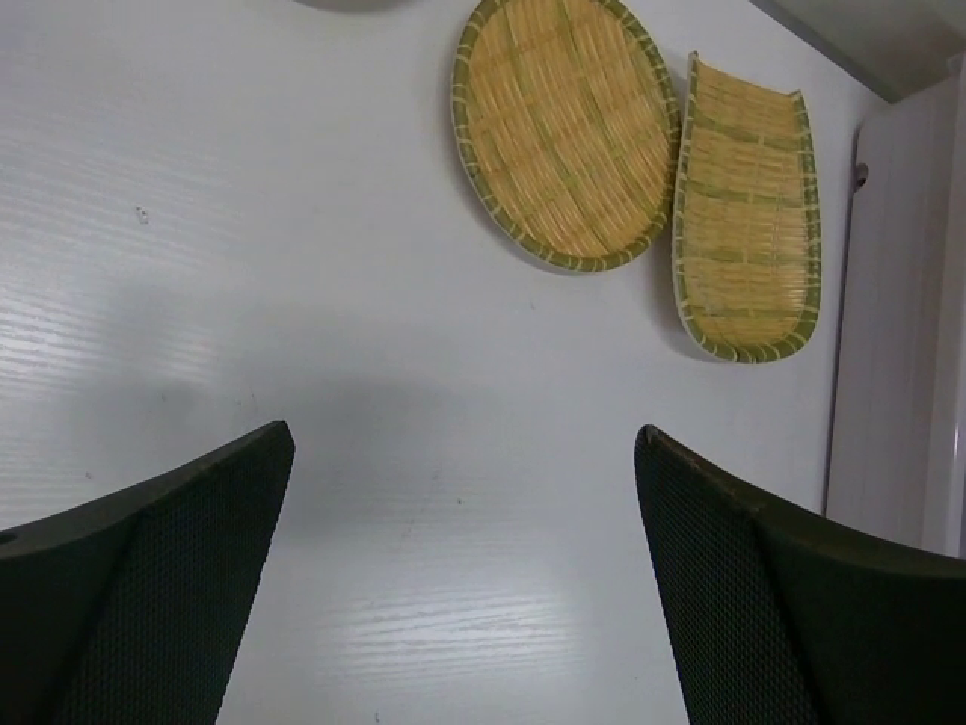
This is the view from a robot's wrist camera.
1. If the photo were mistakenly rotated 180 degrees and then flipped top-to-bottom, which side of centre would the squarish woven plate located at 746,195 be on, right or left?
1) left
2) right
1
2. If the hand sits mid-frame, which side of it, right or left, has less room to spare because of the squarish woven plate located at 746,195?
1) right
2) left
1
